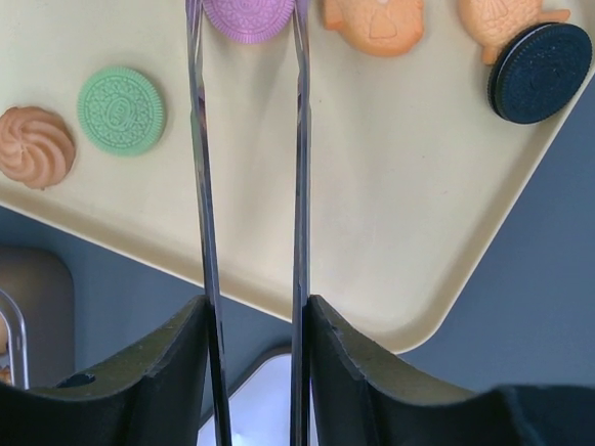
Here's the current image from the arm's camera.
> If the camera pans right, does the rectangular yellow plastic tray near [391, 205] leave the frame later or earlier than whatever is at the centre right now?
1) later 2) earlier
1
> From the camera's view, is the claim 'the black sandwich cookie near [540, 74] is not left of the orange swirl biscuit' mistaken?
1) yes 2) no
2
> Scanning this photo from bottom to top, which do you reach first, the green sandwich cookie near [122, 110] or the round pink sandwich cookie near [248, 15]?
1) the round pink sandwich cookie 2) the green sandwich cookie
2
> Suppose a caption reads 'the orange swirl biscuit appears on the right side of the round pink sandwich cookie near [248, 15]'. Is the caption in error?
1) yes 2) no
1
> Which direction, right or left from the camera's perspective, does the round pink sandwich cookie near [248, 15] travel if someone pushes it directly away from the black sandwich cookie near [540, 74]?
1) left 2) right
1
